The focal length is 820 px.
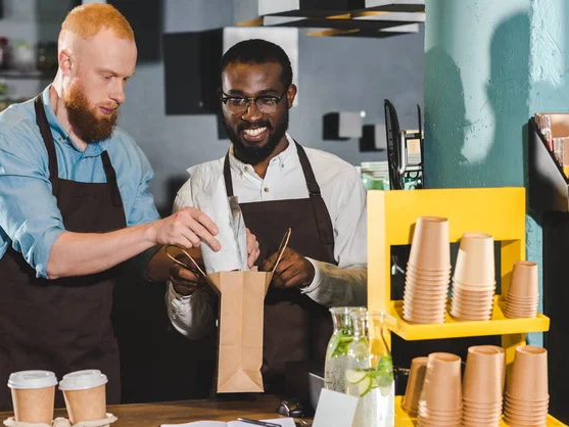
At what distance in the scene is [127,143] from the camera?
2717 millimetres

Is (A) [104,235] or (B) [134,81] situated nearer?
(A) [104,235]

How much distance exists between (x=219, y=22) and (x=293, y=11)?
1.50 m

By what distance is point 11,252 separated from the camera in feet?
8.22

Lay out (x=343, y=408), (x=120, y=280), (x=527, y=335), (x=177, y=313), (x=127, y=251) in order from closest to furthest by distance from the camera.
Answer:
(x=343, y=408), (x=527, y=335), (x=127, y=251), (x=177, y=313), (x=120, y=280)

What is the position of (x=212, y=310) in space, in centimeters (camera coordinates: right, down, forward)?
(-24, 33, 276)

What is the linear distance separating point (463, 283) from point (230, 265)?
0.53m

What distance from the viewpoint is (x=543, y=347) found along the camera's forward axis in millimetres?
1807

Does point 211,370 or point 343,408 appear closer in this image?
point 343,408

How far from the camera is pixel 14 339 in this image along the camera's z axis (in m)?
2.52

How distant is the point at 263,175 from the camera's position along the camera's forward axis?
9.51ft

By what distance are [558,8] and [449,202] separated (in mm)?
494

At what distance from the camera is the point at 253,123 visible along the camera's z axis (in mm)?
2784

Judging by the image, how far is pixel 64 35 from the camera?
2.52 metres

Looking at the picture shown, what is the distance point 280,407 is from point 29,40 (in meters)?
3.72

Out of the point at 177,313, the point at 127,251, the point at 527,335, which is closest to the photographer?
the point at 527,335

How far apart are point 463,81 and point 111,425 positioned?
117 cm

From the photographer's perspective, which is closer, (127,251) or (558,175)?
(558,175)

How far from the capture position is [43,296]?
2.54 m

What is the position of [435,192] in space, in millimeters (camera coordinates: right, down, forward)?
(320, -44, 1728)

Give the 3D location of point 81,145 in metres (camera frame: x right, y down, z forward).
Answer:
(-0.64, -0.21, 2.57)

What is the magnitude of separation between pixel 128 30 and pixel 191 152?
1.80 metres

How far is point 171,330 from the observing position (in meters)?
4.20
